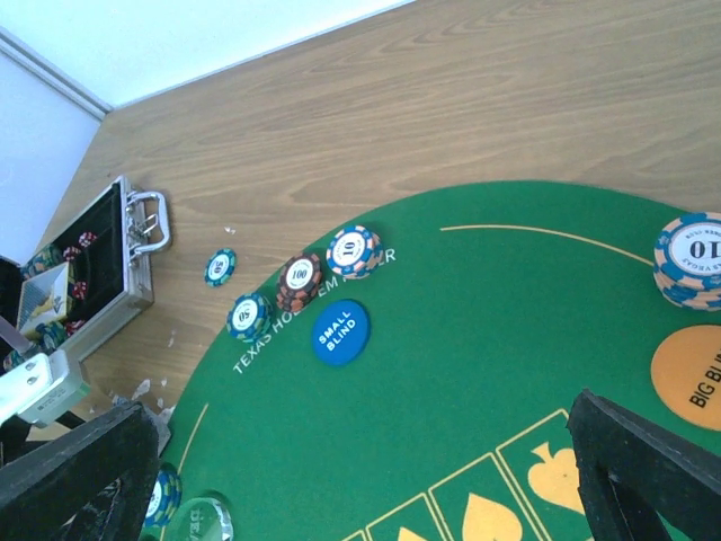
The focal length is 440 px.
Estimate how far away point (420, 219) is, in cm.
33.1
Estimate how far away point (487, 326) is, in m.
0.271
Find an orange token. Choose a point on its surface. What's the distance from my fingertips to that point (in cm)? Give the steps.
Where the fingertips would meet: at (364, 423), depth ≈ 9.6 cm
Orange token: at (687, 360), depth ≈ 21.0 cm
Forward = object depth − fingertip depth = 21.0 − 9.6 = 11.4 cm
Right of the fingertips ≈ 15.6 cm
Down from the fingertips ≈ 0.9 cm
Total distance = √(forward² + right² + down²) = √(11.4² + 15.6² + 0.9²) = 19.3 cm
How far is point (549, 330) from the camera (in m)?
0.252
